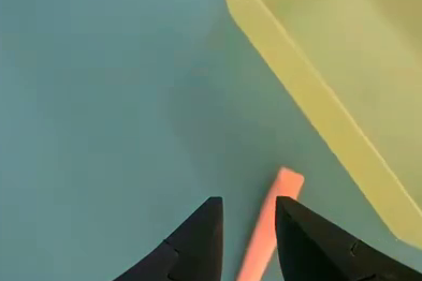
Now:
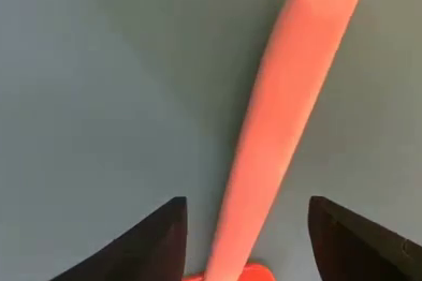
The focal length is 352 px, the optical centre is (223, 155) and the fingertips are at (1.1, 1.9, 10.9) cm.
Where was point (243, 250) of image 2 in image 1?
out of view
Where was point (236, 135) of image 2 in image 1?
[250, 235]
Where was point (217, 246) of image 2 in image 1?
out of view
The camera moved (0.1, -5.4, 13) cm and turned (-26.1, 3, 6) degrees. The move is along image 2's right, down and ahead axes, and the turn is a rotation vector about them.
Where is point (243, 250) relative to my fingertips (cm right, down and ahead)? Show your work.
In image 1: out of view, so can't triangulate
Depth by eye ~ 11.7 cm
Right of the camera = (x - centre x) * depth / focal length = (243 - 223) * 11.7 / 352 = 0.7 cm
Down from the camera = (y - centre y) * depth / focal length = (250 - 155) * 11.7 / 352 = 3.2 cm
From the fingertips = (right, down, depth) - fingertips = (0.7, 3.2, 11.7) - (1.1, 1.9, 10.9) = (-0.4, 1.3, 0.8) cm
Between the fingers? maybe
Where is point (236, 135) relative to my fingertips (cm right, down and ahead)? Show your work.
In image 1: (250, 235)
Lens distortion: small
Without the rotation = (250, 235) rotated by (26.1, -3, -6) degrees = (231, 70)
Disparity in y = 70 - 135 = -65 px
Pixels from centre = 70 - 155 = -85 px
Depth = (focal length * move down - pixels from centre * move ahead) / disparity = (352 * (-5.4) - (-85) * 13) / (-65) = (-1900.8 - (-1105)) / (-65) = -795.8 / (-65) = 12.2 cm
Right of the camera = (x - centre x) * depth / focal length = (236 - 223) * 12.2 / 352 = 0.5 cm
Down from the camera = (y - centre y) * depth / focal length = (135 - 155) * 12.2 / 352 = -0.7 cm
From the fingertips = (right, down, depth) - fingertips = (0.5, -0.7, 12.2) - (1.1, 1.9, 10.9) = (-0.6, -2.6, 1.3) cm
Between the fingers? no
